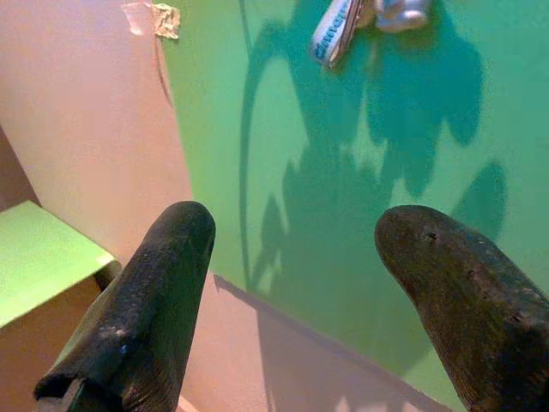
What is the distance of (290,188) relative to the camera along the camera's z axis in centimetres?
24.0

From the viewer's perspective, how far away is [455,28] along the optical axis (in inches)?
5.21

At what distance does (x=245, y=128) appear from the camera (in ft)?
0.789

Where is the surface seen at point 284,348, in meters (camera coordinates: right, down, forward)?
(0.010, 0.153, 0.363)

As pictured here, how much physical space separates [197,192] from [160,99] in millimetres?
88

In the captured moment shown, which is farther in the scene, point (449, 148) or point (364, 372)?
point (364, 372)

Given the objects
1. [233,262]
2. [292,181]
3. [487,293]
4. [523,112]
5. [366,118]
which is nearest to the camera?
[487,293]

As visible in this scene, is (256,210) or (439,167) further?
(256,210)

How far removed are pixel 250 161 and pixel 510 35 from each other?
0.167 meters

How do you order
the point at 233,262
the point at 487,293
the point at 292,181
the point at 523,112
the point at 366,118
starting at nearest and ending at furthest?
the point at 487,293 → the point at 523,112 → the point at 366,118 → the point at 292,181 → the point at 233,262

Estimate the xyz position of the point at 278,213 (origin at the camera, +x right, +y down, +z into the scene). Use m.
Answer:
(0.003, 0.009, 0.258)

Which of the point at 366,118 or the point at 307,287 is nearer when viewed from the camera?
the point at 366,118

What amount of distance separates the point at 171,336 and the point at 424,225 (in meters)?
0.061

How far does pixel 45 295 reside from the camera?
60.1 cm

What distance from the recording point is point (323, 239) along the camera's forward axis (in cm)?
23.8

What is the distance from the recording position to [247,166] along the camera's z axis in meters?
0.258

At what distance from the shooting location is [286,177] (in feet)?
0.779

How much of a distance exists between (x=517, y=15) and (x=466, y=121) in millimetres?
40

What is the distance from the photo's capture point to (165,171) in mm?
353

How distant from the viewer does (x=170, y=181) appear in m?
0.356

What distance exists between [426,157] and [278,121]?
93mm

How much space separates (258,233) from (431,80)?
0.177 metres

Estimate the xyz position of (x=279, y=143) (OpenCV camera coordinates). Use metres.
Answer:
(0.003, -0.038, 0.227)
